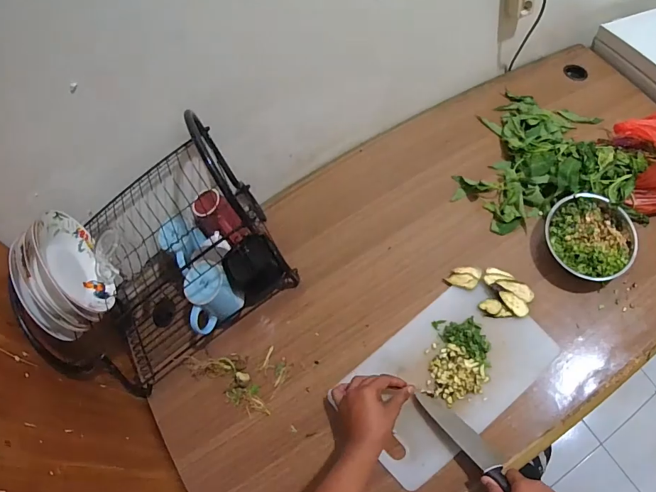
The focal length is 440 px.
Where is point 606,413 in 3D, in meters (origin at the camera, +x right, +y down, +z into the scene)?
(0.902, 0.563, 1.151)

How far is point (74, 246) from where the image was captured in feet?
2.263

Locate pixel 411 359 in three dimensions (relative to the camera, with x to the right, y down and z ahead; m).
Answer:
(0.142, 0.197, 0.729)

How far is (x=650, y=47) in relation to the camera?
33.01 inches

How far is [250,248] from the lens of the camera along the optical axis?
77.4 centimetres

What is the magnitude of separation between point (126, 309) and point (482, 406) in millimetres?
782

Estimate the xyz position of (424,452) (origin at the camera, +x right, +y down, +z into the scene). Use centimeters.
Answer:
(14.8, 34.6, 65.9)

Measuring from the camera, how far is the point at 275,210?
955mm

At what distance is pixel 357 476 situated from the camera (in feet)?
1.744

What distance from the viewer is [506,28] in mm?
867

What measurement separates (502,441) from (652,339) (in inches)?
13.73

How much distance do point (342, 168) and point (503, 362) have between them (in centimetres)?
52.6

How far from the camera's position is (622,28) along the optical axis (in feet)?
2.910

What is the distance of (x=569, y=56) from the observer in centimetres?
96.5

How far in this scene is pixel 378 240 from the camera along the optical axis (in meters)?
0.846
